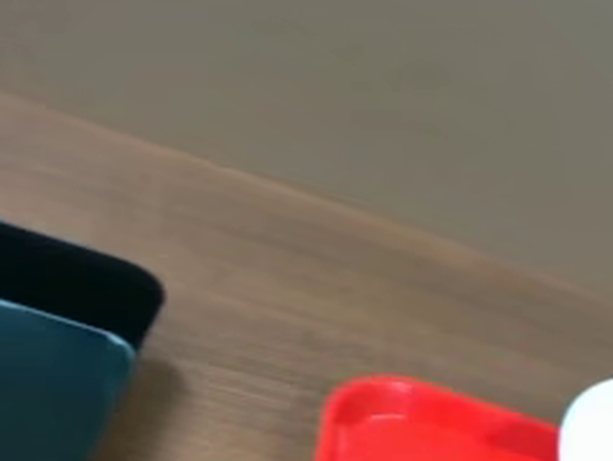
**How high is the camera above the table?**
Roughly 9.6 in.

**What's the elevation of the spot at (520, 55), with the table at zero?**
Roughly 5.7 in.

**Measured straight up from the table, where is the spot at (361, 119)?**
Roughly 2.6 in.

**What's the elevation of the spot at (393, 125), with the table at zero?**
Roughly 2.7 in.

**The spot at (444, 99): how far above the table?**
Roughly 3.9 in.

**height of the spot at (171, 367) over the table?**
Roughly 0.0 in.

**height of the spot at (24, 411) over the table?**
Roughly 0.0 in.

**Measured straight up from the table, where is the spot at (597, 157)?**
Roughly 3.8 in.

